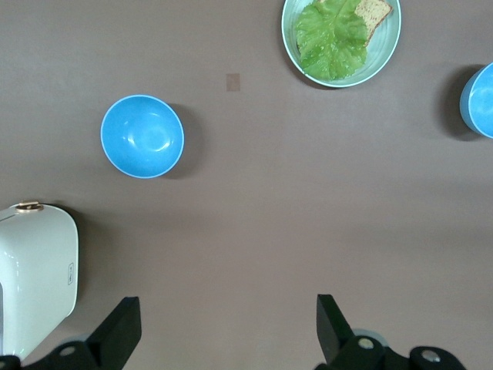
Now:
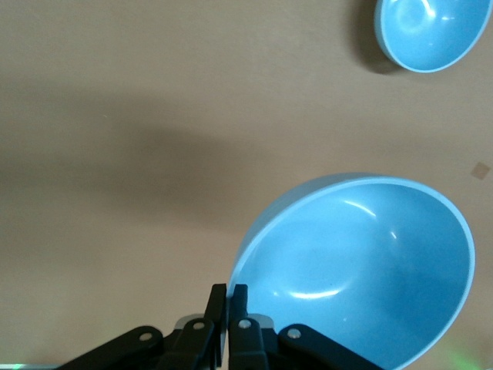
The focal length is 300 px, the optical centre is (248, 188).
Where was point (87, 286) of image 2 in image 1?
[246, 319]
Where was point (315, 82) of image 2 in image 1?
[418, 152]
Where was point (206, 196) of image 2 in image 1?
[340, 242]
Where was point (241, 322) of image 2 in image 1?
on the gripper
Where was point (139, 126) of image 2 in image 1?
[294, 193]
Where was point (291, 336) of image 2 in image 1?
on the gripper
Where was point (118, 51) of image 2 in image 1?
[284, 145]
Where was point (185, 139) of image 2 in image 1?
[326, 200]
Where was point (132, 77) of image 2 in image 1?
[292, 161]
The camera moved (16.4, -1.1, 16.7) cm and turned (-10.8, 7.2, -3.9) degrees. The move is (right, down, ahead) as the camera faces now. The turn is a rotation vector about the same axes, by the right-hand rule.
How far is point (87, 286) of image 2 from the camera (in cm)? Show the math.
Same point in image 1: (246, 319)
Lens distortion: small
With the camera's turn undone = (246, 319) rotated by (10.8, -7.2, 3.9) degrees = (203, 255)
Disparity in x = 203 - 87 = 116 px
Pixels from centre = 203 - 248 = -45 px
Depth = (focal length * move right - pixels from centre * move ahead) / disparity = (300 * 16.4 - (-45) * 16.7) / 116 = (4920 - (-751.5)) / 116 = 5671.5 / 116 = 48.9 cm
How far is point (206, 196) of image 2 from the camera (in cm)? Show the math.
Same point in image 1: (340, 242)
Lens distortion: small
With the camera's turn undone = (340, 242) rotated by (10.8, -7.2, 3.9) degrees = (297, 189)
Disparity in x = 297 - 206 = 91 px
Pixels from centre = 297 - 248 = 49 px
Depth = (focal length * move right - pixels from centre * move ahead) / disparity = (300 * 16.4 - 49 * 16.7) / 91 = (4920 - 818.3) / 91 = 4101.7 / 91 = 45.1 cm
